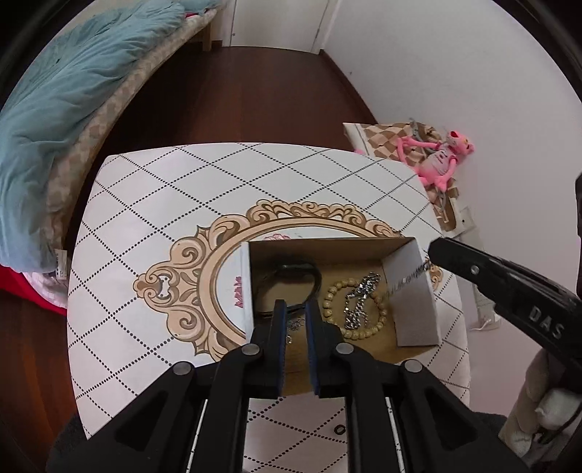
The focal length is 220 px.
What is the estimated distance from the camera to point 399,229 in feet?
1.006

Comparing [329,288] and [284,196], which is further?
[284,196]

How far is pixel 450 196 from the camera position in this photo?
0.662 meters

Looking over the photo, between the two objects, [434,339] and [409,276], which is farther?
[409,276]

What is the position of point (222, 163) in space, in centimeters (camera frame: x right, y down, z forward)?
(-9.7, -11.5, 28.3)

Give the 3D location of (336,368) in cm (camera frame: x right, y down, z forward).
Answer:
(1.6, 4.4, 7.3)

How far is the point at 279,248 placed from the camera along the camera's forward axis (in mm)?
192

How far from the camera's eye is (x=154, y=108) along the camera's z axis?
88.4cm

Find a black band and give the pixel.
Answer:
[291, 280]

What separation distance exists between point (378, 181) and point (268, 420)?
0.366 meters

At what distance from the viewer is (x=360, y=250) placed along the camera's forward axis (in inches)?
8.88

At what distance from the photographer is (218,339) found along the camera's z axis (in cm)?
20.2

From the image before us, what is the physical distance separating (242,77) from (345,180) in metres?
1.393

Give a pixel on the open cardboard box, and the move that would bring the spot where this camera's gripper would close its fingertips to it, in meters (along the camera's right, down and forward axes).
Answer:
[415,309], offset (0.134, 0.034, 0.082)

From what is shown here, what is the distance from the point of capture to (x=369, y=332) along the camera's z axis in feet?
0.757

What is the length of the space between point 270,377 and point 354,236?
239mm

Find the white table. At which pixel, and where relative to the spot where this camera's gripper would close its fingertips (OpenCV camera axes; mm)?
(153,204), offset (-176, -89, 108)

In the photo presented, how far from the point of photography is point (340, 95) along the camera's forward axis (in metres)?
1.276

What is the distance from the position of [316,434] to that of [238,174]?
33.3cm

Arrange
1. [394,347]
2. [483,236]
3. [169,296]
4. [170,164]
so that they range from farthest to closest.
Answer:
[483,236] → [170,164] → [394,347] → [169,296]
